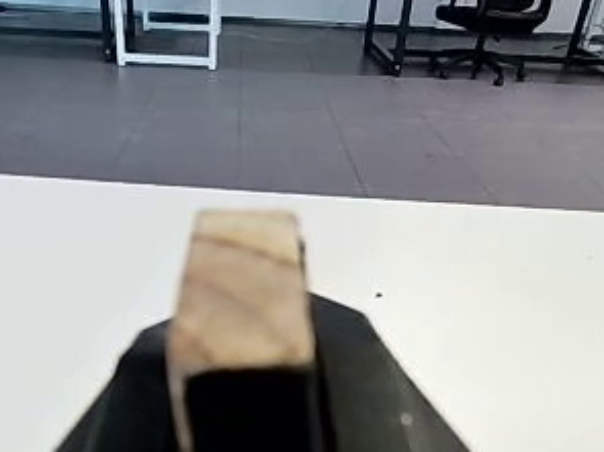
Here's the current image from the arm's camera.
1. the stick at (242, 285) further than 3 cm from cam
Yes
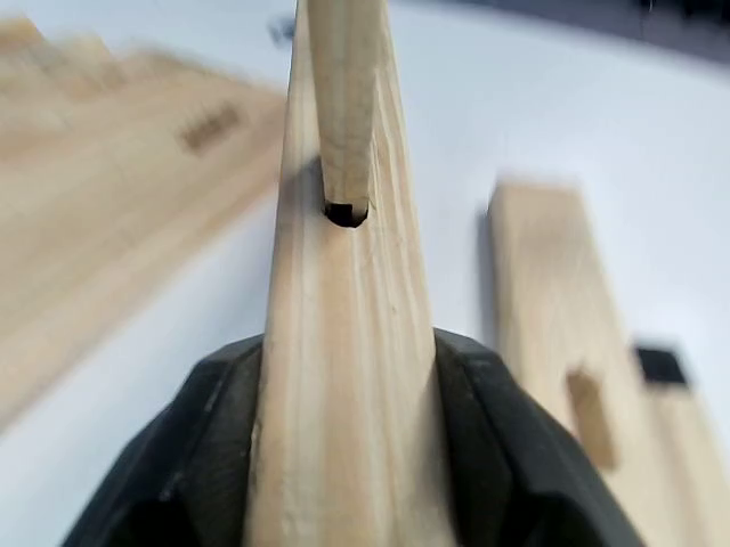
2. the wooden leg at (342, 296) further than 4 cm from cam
Yes
